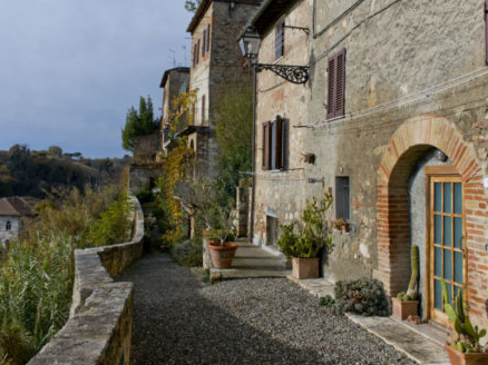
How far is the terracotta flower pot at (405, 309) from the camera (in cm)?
539.1
